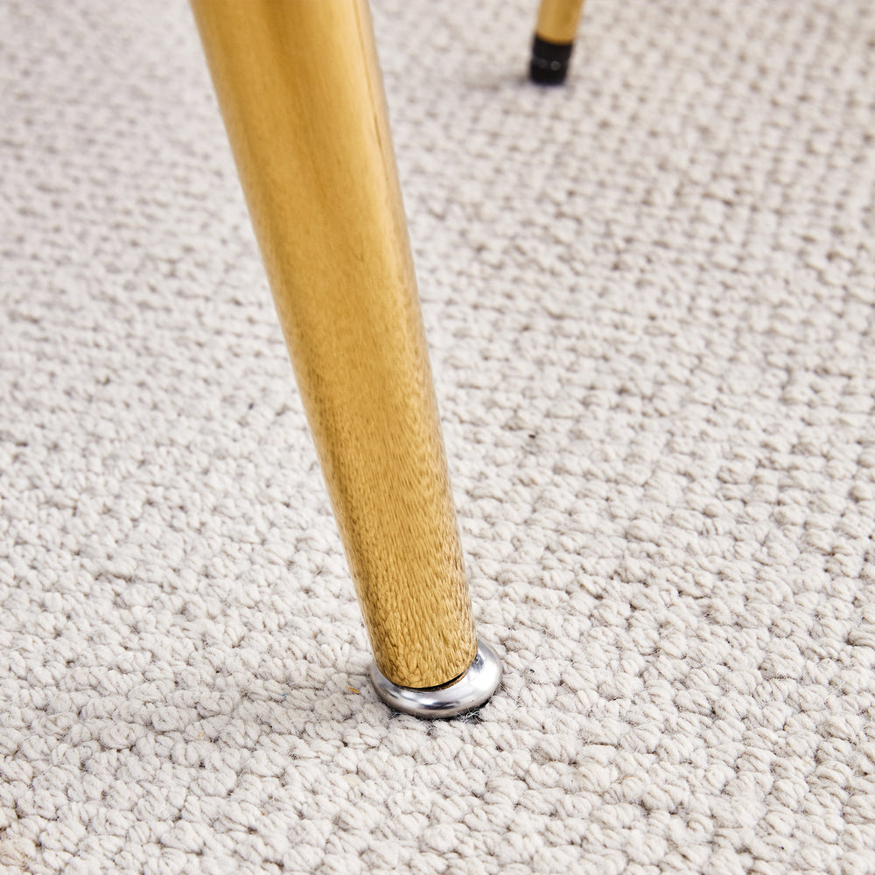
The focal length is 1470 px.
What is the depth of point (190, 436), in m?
0.377
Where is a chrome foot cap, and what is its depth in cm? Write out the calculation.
Pixel: (446, 694)
Endpoints: (383, 701), (500, 677)
Span in the image = sqrt((500 - 383)**2 + (701 - 677)**2) = 119 px
Actual span ~ 2.6 cm
Depth = focal length * actual span / span in the image = 1470 * 2.6 / 119 = 32.1 cm
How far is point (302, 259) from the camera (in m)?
0.260
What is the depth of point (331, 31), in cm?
24.3
